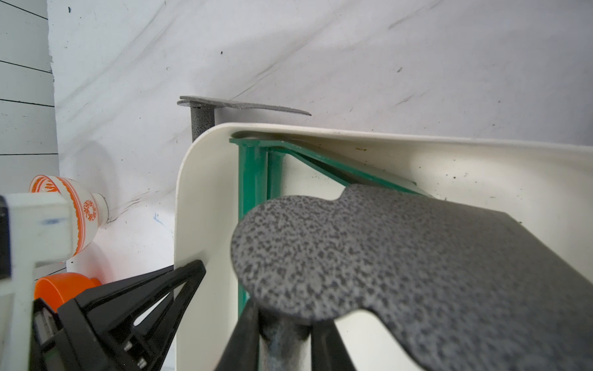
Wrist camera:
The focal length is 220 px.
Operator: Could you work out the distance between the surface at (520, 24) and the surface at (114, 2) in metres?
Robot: The straight-line distance between the surface at (520, 24) and the surface at (114, 2) is 0.422 m.
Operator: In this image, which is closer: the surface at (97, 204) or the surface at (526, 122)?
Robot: When the surface at (97, 204) and the surface at (526, 122) are compared by distance to the camera, the closer is the surface at (526, 122).
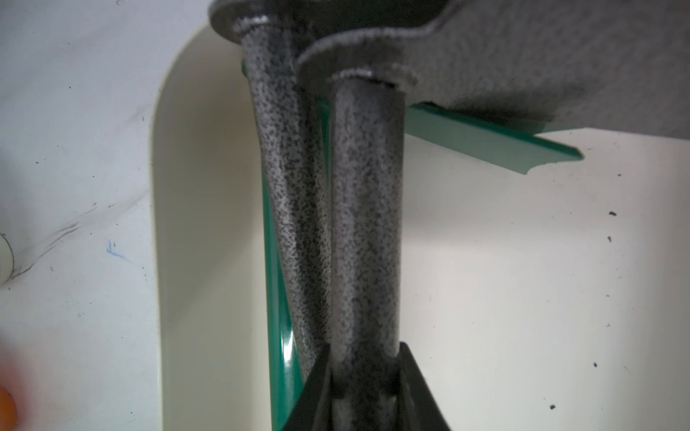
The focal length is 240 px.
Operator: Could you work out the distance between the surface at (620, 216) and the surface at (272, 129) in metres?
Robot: The straight-line distance between the surface at (620, 216) and the surface at (272, 129) is 0.188 m.
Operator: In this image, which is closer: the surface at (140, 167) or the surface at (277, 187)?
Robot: When the surface at (140, 167) and the surface at (277, 187) are compared by distance to the camera, the closer is the surface at (277, 187).
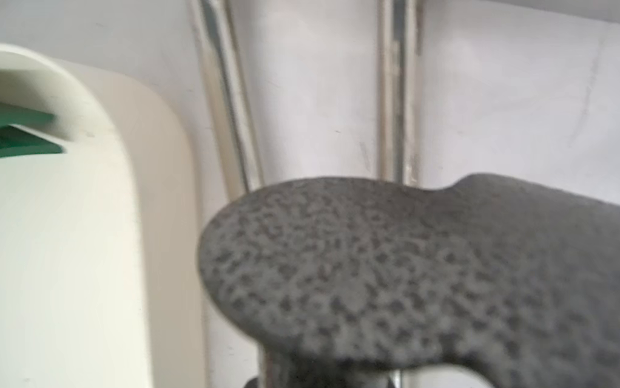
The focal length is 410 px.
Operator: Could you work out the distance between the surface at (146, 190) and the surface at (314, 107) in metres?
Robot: The straight-line distance between the surface at (146, 190) and the surface at (314, 107) is 0.092 m.
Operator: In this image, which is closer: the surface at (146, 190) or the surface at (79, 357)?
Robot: When the surface at (146, 190) and the surface at (79, 357) are compared by distance to the camera, the closer is the surface at (146, 190).
